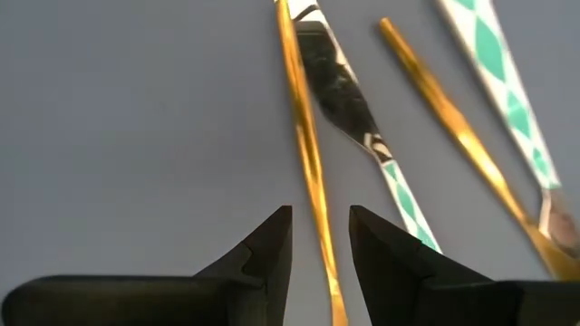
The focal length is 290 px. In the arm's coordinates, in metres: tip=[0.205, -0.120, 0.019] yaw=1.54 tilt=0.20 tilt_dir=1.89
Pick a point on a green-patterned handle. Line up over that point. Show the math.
Green-patterned handle: at (406, 197)
Going straight down, the gripper lands at: (300, 185)
Error right in the picture ≈ 0.055 m
Error up in the picture ≈ -0.008 m
Picture right, in the arm's axes = (cos(yaw), sin(yaw)) = (cos(1.54), sin(1.54)) = (0.031, 1.000)
Picture up, in the arm's axes = (-sin(yaw), cos(yaw)) = (-1.000, 0.031)
Move = error right × picture right + error up × picture up = 0.055 × (0.031, 1.000) + (-0.008) × (-1.000, 0.031) = (0.010, 0.055) m
New position = tip + move = (0.205, -0.120) + (0.010, 0.055) = (0.215, -0.065) m
Length of the move = √(0.010² + 0.055²) = 0.056 m
Lined up already (within 0.02 m)? 0.056 ≥ 0.02, so no
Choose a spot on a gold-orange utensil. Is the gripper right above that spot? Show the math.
Gold-orange utensil: at (304, 136)
Going straight down, the gripper lands at: (300, 185)
Error right in the picture ≈ 0.000 m
Error up in the picture ≈ 0.025 m
Picture right, in the arm's axes = (cos(yaw), sin(yaw)) = (cos(1.54), sin(1.54)) = (0.031, 1.000)
Picture up, in the arm's axes = (-sin(yaw), cos(yaw)) = (-1.000, 0.031)
Move = error right × picture right + error up × picture up = 0.000 × (0.031, 1.000) + 0.025 × (-1.000, 0.031) = (-0.025, 0.001) m
New position = tip + move = (0.205, -0.120) + (-0.025, 0.001) = (0.180, -0.119) m
Length of the move = √((-0.025)² + 0.001²) = 0.025 m
Lined up (within 0.02 m)? 0.025 ≥ 0.02, so no
